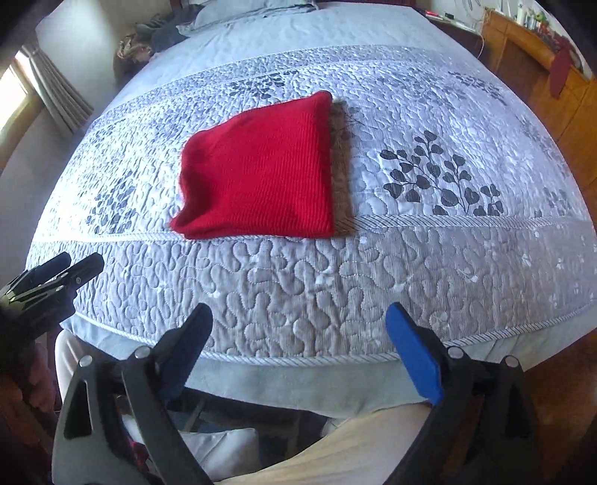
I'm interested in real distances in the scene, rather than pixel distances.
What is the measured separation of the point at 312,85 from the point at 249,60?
13.03 inches

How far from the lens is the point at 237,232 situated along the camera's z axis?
27.9 cm

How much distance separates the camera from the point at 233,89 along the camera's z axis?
490 mm

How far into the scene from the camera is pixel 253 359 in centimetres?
23.1

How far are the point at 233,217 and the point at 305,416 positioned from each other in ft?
1.870

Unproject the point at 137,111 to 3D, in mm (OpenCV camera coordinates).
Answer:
(-564, -465, 543)

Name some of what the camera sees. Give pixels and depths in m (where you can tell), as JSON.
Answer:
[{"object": "pillow", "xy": [231, 11]}, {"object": "red knit garment", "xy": [258, 172], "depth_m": 0.290}]

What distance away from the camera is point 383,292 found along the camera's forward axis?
0.231 m

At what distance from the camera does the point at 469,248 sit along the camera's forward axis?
0.227m

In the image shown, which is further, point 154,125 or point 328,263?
point 154,125

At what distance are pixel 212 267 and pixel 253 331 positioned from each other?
0.317ft

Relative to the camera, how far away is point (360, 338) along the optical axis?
0.221m

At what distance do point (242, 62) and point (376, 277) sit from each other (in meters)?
0.752

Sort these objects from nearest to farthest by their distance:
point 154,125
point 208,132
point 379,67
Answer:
point 208,132, point 379,67, point 154,125

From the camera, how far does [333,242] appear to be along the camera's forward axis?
26.4cm

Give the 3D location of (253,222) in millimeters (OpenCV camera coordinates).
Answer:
(-53, -26, 262)

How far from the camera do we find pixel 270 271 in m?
0.262

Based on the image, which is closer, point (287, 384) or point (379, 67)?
point (287, 384)
